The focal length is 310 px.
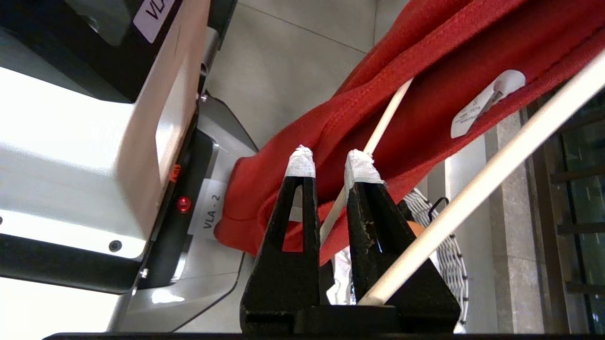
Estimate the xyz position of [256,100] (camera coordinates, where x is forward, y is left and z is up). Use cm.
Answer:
(87.9, 13.6, 20.7)

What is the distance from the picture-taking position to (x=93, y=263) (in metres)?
0.28

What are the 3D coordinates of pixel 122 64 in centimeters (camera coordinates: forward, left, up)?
(10.3, 6.2, 3.7)

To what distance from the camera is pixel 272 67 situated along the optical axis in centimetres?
93.4

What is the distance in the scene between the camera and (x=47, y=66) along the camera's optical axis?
0.10 meters

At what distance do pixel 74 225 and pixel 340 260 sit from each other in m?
0.36

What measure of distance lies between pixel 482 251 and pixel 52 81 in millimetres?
941

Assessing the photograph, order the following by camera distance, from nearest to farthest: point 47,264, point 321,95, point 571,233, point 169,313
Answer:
point 47,264 → point 169,313 → point 571,233 → point 321,95

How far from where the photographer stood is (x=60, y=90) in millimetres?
106

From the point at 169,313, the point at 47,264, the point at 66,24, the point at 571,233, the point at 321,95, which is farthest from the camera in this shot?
the point at 321,95

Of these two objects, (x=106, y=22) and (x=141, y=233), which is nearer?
(x=106, y=22)

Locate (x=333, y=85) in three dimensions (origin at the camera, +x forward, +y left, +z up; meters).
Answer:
(1.006, -0.098, 0.287)

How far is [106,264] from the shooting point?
0.28 m

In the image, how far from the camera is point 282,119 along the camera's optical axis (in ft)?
2.94

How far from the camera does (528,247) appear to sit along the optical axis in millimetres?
686

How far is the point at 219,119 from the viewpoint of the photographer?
585mm

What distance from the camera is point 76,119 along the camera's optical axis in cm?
10.9

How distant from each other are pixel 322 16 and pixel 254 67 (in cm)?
36.6

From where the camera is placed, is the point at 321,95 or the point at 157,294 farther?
the point at 321,95

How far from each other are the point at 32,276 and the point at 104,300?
0.06 meters

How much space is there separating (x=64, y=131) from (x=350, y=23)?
3.848 feet

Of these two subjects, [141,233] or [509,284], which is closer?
[141,233]
